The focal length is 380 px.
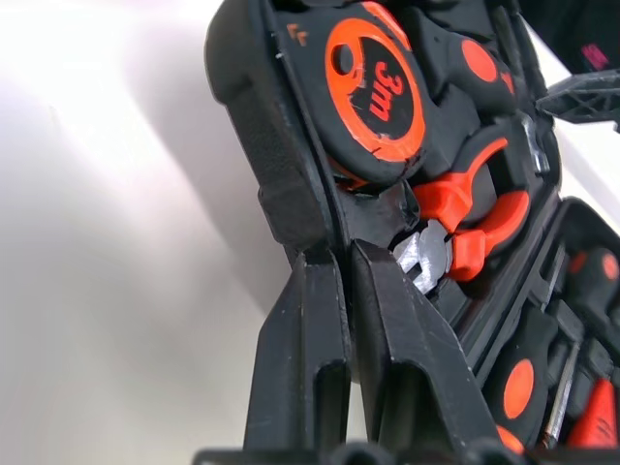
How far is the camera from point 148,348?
11.5 cm

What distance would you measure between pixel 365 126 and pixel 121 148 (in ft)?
0.309

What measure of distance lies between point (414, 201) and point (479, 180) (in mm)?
56

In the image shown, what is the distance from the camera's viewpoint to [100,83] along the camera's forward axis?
0.153m

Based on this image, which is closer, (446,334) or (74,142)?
(446,334)

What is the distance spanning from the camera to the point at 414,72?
0.126 meters

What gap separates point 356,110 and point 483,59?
10.7 centimetres

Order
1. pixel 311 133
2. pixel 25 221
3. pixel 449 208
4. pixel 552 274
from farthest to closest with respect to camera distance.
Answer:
pixel 552 274 → pixel 449 208 → pixel 25 221 → pixel 311 133

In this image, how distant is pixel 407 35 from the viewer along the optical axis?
149mm

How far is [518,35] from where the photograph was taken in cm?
21.6

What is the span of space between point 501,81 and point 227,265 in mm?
154

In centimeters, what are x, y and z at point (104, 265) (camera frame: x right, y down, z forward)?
(-6.4, 1.0, 12.1)

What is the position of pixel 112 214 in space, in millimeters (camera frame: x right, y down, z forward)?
(-67, -7, 130)

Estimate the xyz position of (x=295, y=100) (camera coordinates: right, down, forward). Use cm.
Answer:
(-0.3, -3.1, 8.9)

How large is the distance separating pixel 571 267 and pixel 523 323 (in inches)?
2.63

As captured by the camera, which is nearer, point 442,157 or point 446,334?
point 446,334

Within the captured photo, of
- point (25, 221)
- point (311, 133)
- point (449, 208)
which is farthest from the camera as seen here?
point (449, 208)

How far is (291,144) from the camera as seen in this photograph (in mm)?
90

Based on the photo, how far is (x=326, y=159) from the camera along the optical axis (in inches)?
3.63

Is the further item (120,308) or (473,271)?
(473,271)

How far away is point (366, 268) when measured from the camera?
79 mm

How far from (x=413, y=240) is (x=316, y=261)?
56mm

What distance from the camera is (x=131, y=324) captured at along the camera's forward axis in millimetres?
116
